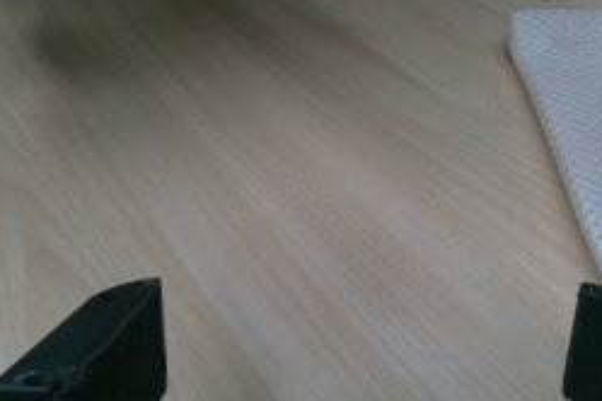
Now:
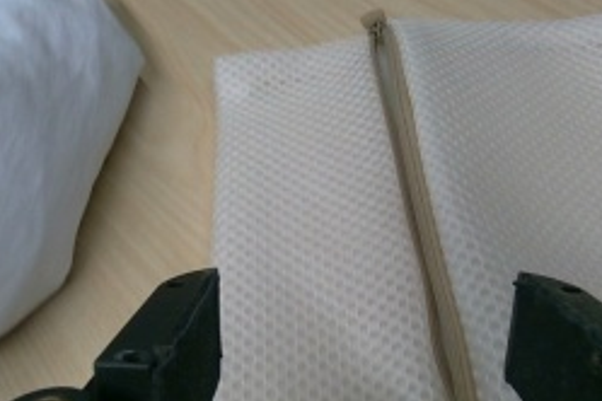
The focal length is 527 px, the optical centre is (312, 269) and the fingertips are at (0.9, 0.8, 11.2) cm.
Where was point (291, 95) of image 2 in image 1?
[599, 49]
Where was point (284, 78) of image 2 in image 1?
[585, 35]
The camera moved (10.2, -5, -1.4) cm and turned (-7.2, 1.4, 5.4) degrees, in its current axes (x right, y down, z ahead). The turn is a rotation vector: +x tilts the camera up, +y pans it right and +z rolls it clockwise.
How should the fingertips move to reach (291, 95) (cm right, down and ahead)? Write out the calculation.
Match in image 1: (599, 49)
Lens distortion: small
With the camera's turn undone = (599, 49) rotated by (7.2, -1.4, -5.4) degrees = (575, -58)
Shift in x = 575 - 291 = 284 px
Pixels from centre = 575 - 312 = 263 px
Depth = (focal length * move right - pixels from centre * move ahead) / shift = (527 * 10.2 - 263 * (-1.4)) / 284 = (5375.4 - (-368.2)) / 284 = 5743.6 / 284 = 20.2 cm
Right of the camera = (x - centre x) * depth / focal length = (291 - 312) * 20.2 / 527 = -0.8 cm
Down from the camera = (y - centre y) * depth / focal length = (95 - 269) * 20.2 / 527 = -6.7 cm
Offset = (right, down, depth) - fingertips = (-0.8, -6.7, 20.2) - (0.9, 0.8, 11.2) = (-1.7, -7.5, 9.0) cm
If I closed now, would that point be between the fingertips? no
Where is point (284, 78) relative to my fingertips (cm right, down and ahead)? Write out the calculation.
Match in image 1: (585, 35)
Lens distortion: small
With the camera's turn undone = (585, 35) rotated by (7.2, -1.4, -5.4) degrees = (560, -72)
Shift in x = 560 - 284 = 276 px
Pixels from centre = 560 - 312 = 248 px
Depth = (focal length * move right - pixels from centre * move ahead) / shift = (527 * 10.2 - 248 * (-1.4)) / 276 = (5375.4 - (-347.2)) / 276 = 5722.6 / 276 = 20.7 cm
Right of the camera = (x - centre x) * depth / focal length = (284 - 312) * 20.7 / 527 = -1.1 cm
Down from the camera = (y - centre y) * depth / focal length = (78 - 269) * 20.7 / 527 = -7.5 cm
Offset = (right, down, depth) - fingertips = (-1.1, -7.5, 20.7) - (0.9, 0.8, 11.2) = (-2.0, -8.3, 9.5) cm
If I closed now, would that point be between the fingertips? no
